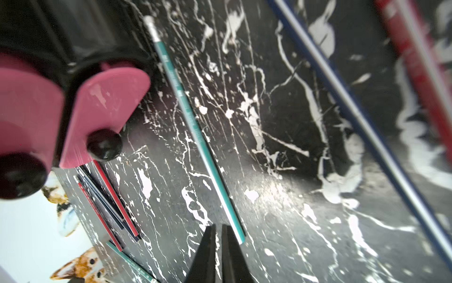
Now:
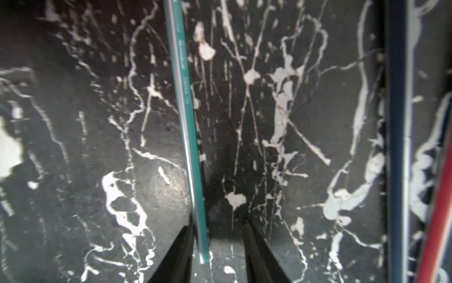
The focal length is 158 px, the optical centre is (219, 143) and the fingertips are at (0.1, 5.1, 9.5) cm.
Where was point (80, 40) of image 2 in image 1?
[157, 126]
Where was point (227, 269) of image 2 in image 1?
[267, 251]
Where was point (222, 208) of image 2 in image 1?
[245, 202]
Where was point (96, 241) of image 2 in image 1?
[189, 230]
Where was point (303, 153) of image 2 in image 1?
[283, 151]
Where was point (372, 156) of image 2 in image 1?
[346, 138]
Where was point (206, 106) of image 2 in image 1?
[213, 138]
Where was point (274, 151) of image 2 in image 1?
[262, 155]
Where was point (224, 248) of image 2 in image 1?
[258, 234]
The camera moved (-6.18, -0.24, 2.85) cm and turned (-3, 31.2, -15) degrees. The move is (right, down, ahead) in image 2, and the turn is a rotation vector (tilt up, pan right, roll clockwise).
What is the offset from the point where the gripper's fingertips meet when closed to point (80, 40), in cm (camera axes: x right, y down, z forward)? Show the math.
In image 1: (157, 126)
Lens distortion: small
Corrected for the turn = (157, 126) rotated by (3, -31.2, 15) degrees = (26, 67)
Parallax in x = 26 − 80 = -54 px
Pixels from centre = 26 − 219 = -193 px
Depth = (focal length × move right − pixels from centre × move ahead) / parallax = (158 × (-6.18) − (-193) × 2.85) / (-54) = (-976.44 − (-550.05)) / (-54) = -426.39 / (-54) = 7.9 cm
Right of the camera ≈ -6.9 cm
Down from the camera ≈ -4.8 cm
Offset = (right, down, depth) − fingertips = (-6.9, -4.8, 7.9) − (0.1, 5.1, 9.5) = (-7.0, -9.9, -1.6) cm
Would closing now pinch that exact spot? no
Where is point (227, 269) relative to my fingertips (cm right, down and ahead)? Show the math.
In image 1: (267, 251)
Lens distortion: small
Corrected for the turn = (267, 251) rotated by (3, -31.2, 15) degrees = (151, 240)
Parallax in x = 151 − 227 = -76 px
Pixels from centre = 151 − 219 = -68 px
Depth = (focal length × move right − pixels from centre × move ahead) / parallax = (158 × (-6.18) − (-68) × 2.85) / (-76) = (-976.44 − (-193.8)) / (-76) = -782.64 / (-76) = 10.3 cm
Right of the camera ≈ 0.5 cm
Down from the camera ≈ 7.7 cm
Offset = (right, down, depth) − fingertips = (0.5, 7.7, 10.3) − (0.1, 5.1, 9.5) = (0.4, 2.6, 0.8) cm
Would closing now pinch that exact spot? no
